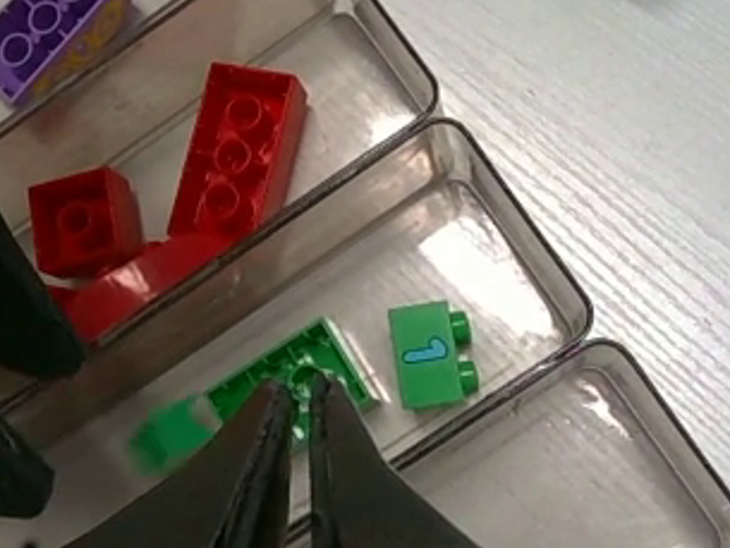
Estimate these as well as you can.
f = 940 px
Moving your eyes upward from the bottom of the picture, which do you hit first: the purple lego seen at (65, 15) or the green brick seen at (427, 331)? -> the green brick
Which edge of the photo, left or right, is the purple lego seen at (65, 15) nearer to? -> left
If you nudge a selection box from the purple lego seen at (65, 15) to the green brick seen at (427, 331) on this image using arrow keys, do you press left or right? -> right
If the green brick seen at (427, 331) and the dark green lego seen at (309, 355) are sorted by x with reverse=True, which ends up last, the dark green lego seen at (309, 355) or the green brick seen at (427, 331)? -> the dark green lego
